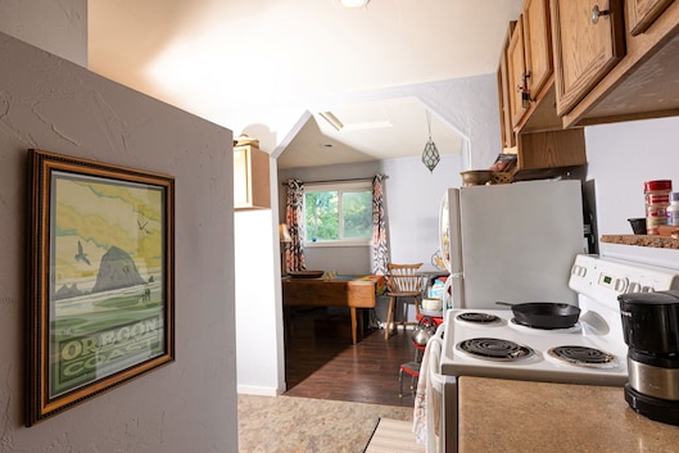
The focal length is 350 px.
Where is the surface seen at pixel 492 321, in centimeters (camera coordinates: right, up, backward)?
(70, -43, -158)

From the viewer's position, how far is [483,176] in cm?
205

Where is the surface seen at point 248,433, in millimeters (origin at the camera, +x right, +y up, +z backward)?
(-607, -1400, -2464)

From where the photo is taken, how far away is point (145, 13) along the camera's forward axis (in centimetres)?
175

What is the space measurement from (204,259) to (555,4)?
1.53 m

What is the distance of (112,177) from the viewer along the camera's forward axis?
3.70 ft

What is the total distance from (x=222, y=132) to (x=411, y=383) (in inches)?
101

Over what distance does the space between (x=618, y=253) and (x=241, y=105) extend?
2788mm

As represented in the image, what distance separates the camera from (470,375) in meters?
1.06

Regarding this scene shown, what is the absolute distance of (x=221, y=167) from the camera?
1.66 meters

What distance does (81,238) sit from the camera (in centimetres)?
104

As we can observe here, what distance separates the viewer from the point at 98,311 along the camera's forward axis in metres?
1.09

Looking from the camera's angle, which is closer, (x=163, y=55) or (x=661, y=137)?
(x=661, y=137)

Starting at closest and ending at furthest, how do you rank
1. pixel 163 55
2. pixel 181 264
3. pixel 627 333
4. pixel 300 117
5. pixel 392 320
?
pixel 627 333 → pixel 181 264 → pixel 163 55 → pixel 300 117 → pixel 392 320

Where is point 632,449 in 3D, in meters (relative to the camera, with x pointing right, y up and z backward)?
(0.56, -0.43, -0.65)

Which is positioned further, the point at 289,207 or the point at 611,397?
the point at 289,207

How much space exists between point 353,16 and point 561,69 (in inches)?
45.5

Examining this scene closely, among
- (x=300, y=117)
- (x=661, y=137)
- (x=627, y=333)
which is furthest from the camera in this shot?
(x=300, y=117)

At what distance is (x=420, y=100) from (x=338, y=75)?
63cm

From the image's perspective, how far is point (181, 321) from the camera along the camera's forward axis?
4.63ft

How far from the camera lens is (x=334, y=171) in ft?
18.3

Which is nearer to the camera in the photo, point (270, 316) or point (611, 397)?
point (611, 397)

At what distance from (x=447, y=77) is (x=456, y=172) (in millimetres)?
2730
